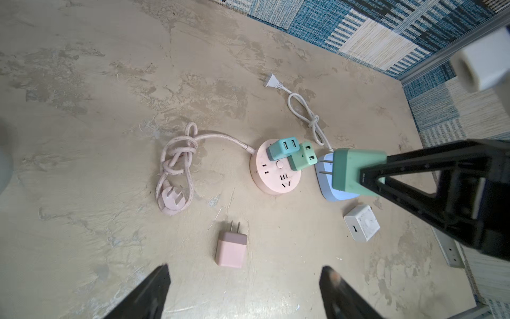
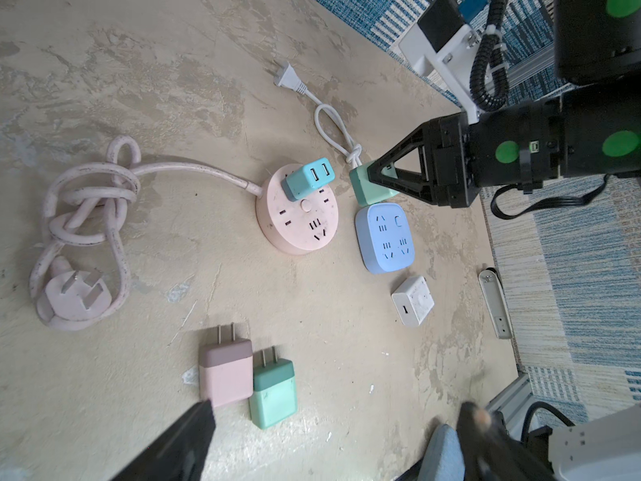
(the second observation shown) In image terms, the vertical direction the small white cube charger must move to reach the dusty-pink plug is down.
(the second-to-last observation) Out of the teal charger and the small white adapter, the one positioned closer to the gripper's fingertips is the teal charger.
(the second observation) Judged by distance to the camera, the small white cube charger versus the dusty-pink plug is farther.
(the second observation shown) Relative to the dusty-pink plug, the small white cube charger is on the right in the image.
